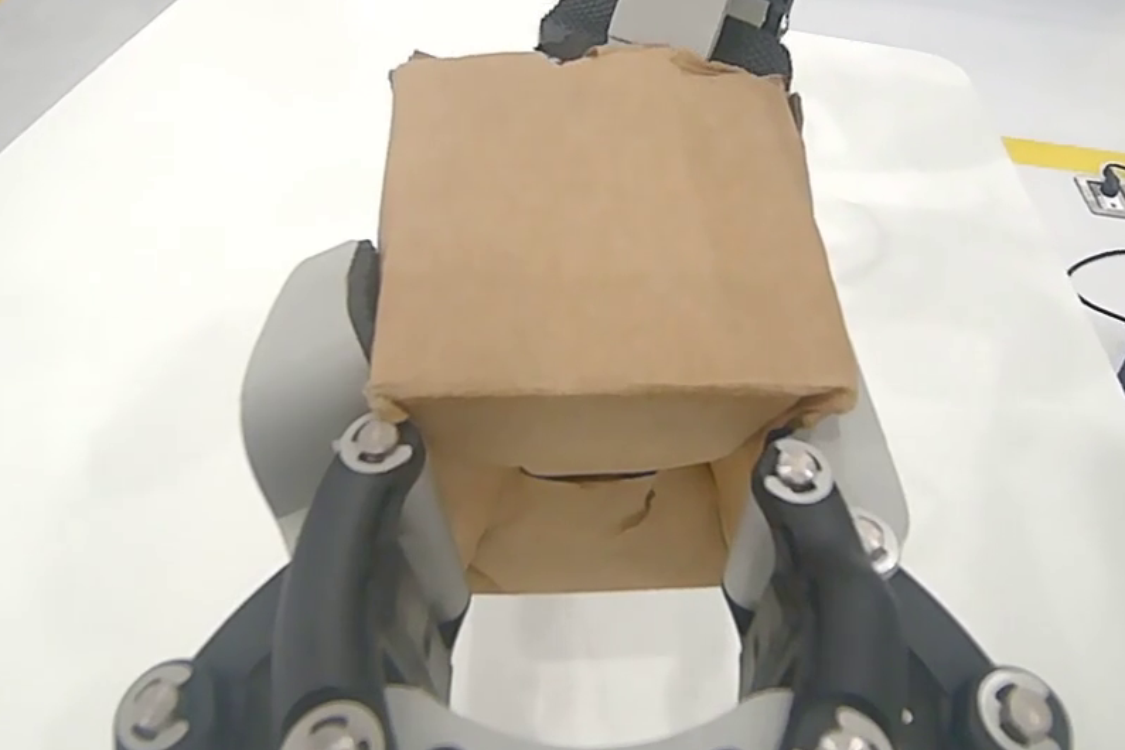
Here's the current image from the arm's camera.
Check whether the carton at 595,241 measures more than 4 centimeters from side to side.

Yes.

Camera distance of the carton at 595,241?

0.104 meters.

